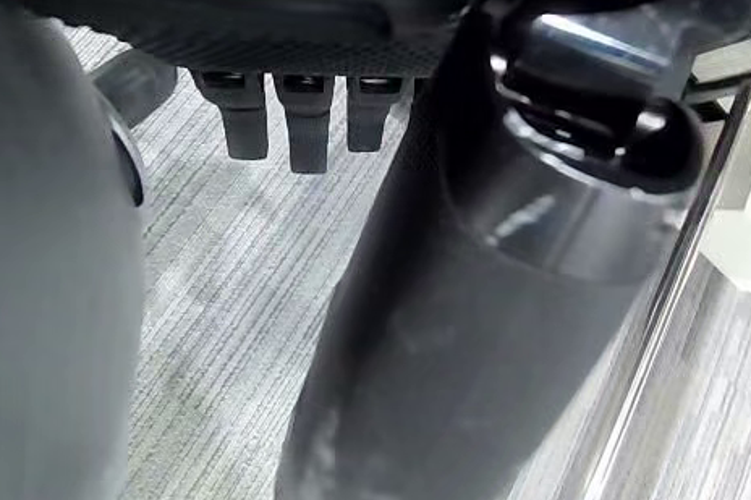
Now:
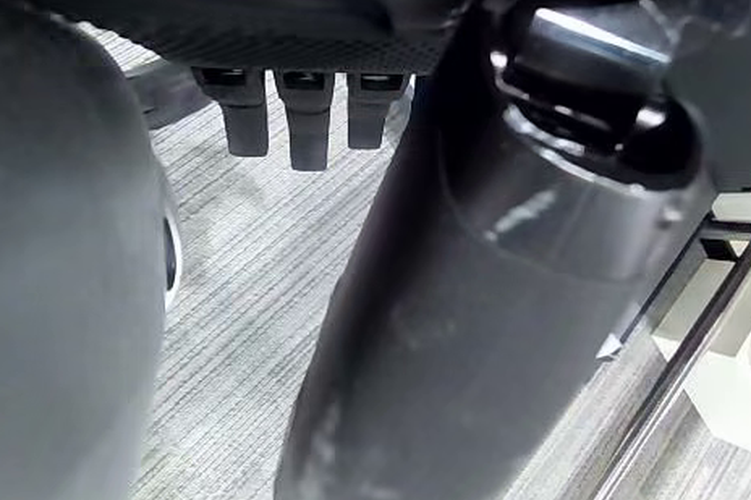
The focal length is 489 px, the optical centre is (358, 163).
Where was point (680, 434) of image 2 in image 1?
[708, 295]
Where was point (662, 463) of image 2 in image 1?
[697, 326]
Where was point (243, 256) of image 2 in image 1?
[248, 234]
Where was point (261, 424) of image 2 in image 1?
hidden
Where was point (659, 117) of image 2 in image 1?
on the gripper
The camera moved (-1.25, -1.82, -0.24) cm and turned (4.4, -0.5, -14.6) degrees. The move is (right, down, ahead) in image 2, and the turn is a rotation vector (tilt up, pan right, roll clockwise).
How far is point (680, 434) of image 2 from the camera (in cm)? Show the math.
Match in image 1: (708, 295)
Lens distortion: small
Corrected for the turn = (708, 295) rotated by (-4.4, 0.5, 14.6) degrees = (674, 426)
Parallax in y = 426 − 434 = -8 px, too small to triangulate
Depth ≈ 87.7 cm
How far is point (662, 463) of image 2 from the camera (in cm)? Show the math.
Match in image 1: (697, 326)
Lens distortion: small
Corrected for the turn = (697, 326) rotated by (-4.4, 0.5, 14.6) degrees = (657, 455)
Parallax in y = 455 − 463 = -8 px, too small to triangulate
Depth ≈ 85.7 cm
